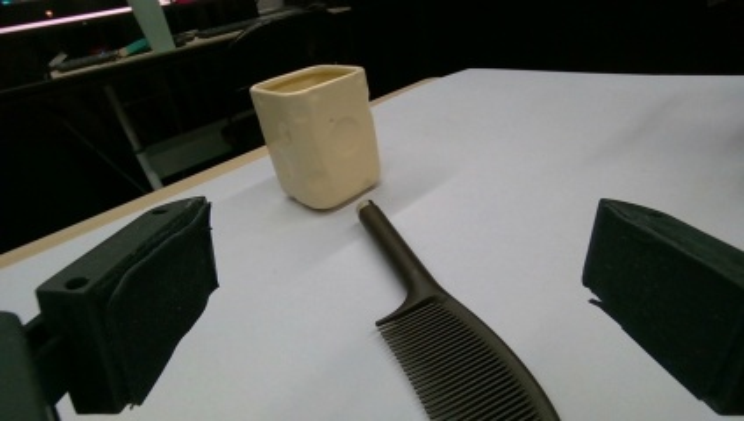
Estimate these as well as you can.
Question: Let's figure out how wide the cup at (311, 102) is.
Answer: 97 mm

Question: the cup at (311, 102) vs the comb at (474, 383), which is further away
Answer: The cup

